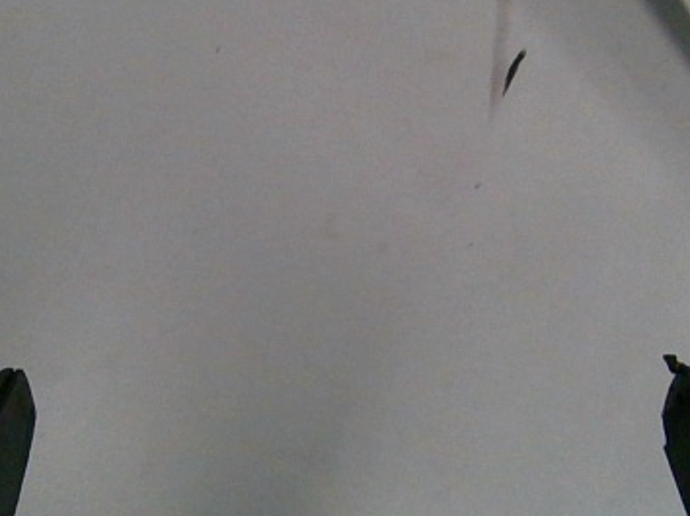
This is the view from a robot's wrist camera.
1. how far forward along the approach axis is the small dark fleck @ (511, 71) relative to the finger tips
13 cm more.
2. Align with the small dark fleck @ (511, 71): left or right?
I'm going with right.
